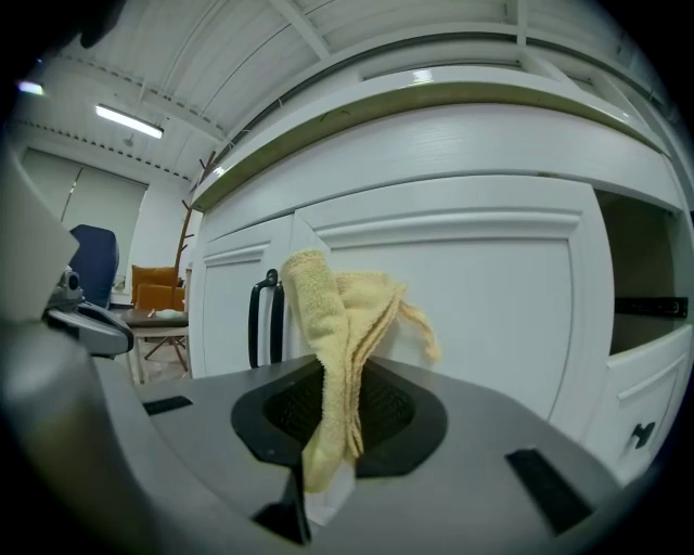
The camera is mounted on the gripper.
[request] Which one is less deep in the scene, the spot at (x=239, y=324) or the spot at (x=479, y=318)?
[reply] Going with the spot at (x=479, y=318).
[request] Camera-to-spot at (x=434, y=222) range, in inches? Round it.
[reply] 4 inches from the camera.
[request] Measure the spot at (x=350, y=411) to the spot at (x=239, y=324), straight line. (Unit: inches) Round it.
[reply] Best guess: 7 inches.
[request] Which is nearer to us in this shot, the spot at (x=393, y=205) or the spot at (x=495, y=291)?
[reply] The closer one is the spot at (x=495, y=291).
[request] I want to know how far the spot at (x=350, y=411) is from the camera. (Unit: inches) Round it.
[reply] Estimated at 3 inches.
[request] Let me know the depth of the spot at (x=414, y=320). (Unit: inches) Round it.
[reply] I'd say 4 inches.
